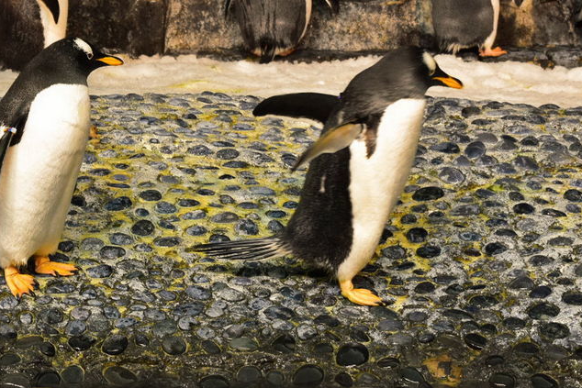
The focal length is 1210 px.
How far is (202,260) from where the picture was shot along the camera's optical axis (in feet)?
16.4

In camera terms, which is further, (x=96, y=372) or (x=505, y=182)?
(x=505, y=182)

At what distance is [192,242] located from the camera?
16.8ft

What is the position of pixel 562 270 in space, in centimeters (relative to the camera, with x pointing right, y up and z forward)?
(109, -31, 501)

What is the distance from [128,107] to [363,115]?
2.32 metres

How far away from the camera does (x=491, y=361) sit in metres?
4.45

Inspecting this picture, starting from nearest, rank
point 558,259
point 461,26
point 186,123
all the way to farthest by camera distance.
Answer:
point 558,259, point 186,123, point 461,26

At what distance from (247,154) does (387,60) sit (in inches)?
56.4

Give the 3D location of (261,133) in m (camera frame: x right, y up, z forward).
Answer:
(-0.16, 0.32, 6.40)

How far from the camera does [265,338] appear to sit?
4500mm

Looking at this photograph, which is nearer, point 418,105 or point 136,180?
point 418,105

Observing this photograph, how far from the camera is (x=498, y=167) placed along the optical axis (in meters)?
5.92

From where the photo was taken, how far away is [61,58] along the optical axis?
466 cm

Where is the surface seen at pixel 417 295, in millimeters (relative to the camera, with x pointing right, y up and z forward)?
(498, -405, 4849)

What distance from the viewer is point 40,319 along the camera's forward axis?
14.7 feet

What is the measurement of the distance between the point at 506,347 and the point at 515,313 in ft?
0.73

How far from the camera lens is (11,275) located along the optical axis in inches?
184

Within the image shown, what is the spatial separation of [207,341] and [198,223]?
0.93 metres

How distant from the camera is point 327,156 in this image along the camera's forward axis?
4769 millimetres

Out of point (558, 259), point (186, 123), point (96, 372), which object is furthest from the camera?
point (186, 123)

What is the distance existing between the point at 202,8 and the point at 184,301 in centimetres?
513

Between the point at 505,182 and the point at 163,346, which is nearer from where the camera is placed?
the point at 163,346

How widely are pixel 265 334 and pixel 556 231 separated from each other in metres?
1.51
